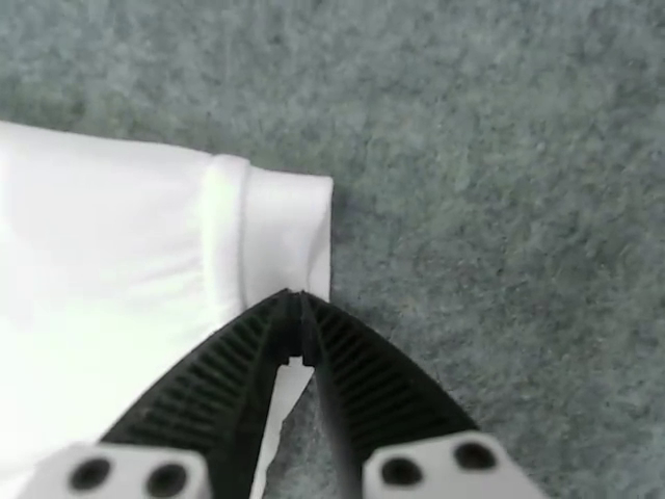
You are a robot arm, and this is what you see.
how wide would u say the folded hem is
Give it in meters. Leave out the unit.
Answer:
0.021
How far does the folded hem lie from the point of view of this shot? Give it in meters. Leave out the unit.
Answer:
0.110
